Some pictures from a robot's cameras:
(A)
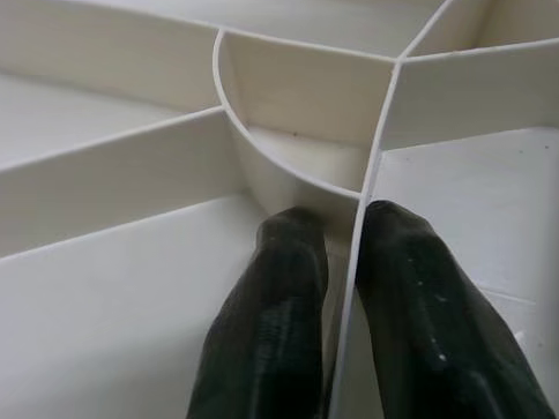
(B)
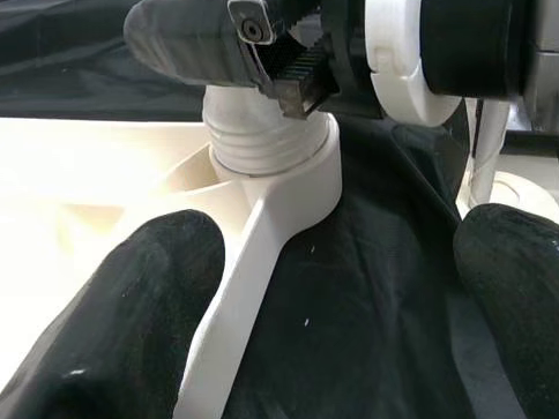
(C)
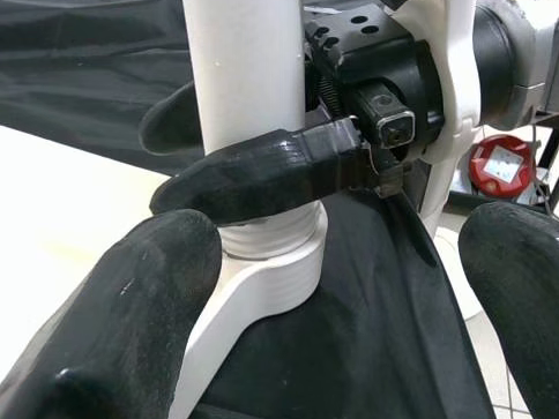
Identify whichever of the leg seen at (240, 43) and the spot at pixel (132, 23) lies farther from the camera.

the spot at pixel (132, 23)

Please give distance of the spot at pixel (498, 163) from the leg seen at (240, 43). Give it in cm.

120.3 cm

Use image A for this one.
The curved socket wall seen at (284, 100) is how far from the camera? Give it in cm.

11.5 cm

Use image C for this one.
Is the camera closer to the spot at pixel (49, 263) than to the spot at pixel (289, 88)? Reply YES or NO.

NO

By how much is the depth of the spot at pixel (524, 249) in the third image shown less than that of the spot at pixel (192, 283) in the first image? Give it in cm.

3.8 cm

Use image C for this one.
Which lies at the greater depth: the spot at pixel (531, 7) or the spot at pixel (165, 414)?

the spot at pixel (531, 7)

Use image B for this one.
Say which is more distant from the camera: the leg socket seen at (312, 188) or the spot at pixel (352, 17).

the leg socket seen at (312, 188)

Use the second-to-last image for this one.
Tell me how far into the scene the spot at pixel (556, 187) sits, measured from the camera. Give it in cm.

99.3 cm

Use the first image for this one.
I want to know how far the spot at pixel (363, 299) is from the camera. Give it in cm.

8.0 cm

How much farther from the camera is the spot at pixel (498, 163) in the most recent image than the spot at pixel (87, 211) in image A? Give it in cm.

107.8 cm

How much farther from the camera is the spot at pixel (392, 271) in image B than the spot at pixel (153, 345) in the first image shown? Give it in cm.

6.3 cm

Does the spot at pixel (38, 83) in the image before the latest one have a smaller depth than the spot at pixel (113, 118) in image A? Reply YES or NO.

NO

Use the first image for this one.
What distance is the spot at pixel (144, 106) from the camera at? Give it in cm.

14.0 cm

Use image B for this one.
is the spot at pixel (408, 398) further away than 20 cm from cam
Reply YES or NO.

NO

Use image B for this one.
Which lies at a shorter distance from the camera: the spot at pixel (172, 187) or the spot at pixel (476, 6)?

the spot at pixel (476, 6)

